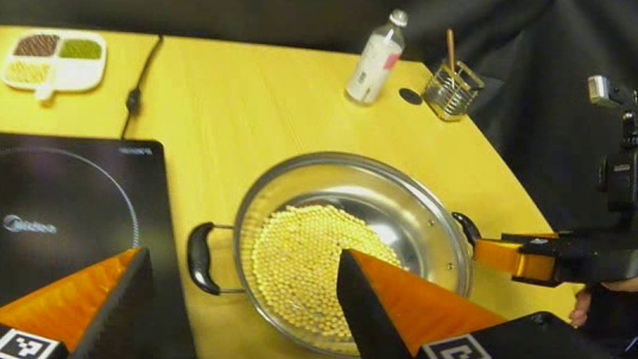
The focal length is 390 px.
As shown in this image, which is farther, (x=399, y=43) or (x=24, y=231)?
(x=399, y=43)

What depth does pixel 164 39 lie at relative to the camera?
55.3 centimetres

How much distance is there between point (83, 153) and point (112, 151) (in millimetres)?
30

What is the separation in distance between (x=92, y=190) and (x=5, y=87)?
258 millimetres

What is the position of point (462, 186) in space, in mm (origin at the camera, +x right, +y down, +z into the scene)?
(228, 21, 576)

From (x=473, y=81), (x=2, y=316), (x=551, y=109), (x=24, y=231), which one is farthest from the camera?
(x=551, y=109)

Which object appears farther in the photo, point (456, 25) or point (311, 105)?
point (456, 25)

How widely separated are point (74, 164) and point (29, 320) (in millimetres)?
285

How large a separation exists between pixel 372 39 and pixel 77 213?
48.0cm

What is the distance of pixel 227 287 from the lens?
33.5cm

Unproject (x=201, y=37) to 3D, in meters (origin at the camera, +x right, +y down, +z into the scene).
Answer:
(-0.202, -0.278, 0.593)

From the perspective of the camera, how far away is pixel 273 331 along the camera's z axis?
32.3 centimetres

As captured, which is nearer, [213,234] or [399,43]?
[213,234]

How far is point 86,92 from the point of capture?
42.0 centimetres

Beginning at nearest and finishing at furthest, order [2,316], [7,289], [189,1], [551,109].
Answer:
[2,316] → [7,289] → [189,1] → [551,109]

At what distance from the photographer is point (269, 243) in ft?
1.18

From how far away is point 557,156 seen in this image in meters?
0.87

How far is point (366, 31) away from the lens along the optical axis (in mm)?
697

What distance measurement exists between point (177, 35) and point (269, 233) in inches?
17.36

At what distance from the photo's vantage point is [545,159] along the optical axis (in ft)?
2.94

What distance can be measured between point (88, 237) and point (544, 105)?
3.175 ft

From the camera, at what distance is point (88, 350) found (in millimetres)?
76

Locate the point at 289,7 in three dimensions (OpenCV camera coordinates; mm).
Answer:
(-44, -335, 593)
